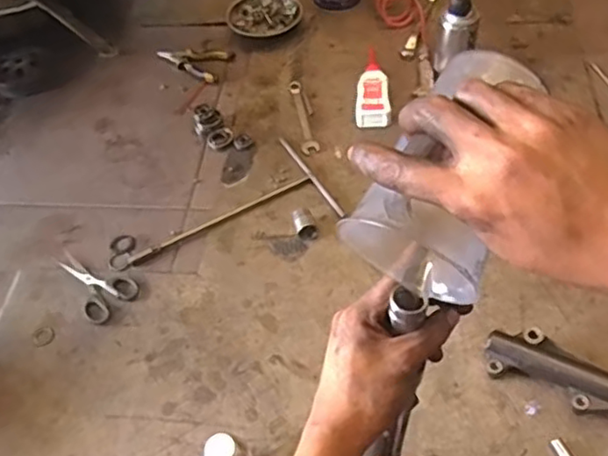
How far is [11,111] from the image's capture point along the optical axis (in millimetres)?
1248

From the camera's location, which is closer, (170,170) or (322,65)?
(170,170)

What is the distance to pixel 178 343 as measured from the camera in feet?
2.854

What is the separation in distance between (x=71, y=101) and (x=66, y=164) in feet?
0.597

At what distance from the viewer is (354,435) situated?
42.4cm

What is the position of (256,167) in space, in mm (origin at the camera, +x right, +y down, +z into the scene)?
(-80, -103, 1075)

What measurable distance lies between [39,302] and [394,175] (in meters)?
0.760

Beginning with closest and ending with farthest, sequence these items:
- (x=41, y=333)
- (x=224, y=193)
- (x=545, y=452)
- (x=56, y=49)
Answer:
(x=545, y=452)
(x=41, y=333)
(x=224, y=193)
(x=56, y=49)

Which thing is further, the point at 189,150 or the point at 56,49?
the point at 56,49

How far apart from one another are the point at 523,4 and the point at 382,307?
116.4cm

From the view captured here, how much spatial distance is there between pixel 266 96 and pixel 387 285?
820mm

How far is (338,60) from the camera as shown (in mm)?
1257

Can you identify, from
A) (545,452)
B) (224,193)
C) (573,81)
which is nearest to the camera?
(545,452)

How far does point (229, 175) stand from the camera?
3.512 ft

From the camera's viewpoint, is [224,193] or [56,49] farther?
[56,49]

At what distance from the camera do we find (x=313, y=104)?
3.846 ft

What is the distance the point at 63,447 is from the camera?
0.792 meters

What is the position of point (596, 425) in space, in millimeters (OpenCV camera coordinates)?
(345, 233, 752)

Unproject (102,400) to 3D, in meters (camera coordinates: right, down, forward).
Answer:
(-0.262, 0.224, 0.827)

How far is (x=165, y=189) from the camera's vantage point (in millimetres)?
1059

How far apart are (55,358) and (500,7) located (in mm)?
1089

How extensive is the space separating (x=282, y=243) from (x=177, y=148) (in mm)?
292

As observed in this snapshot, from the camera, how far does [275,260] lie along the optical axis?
95.0 centimetres
